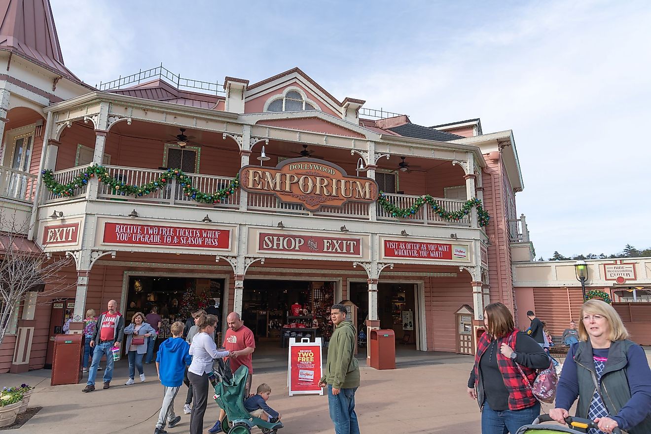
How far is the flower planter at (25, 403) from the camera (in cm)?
690.2
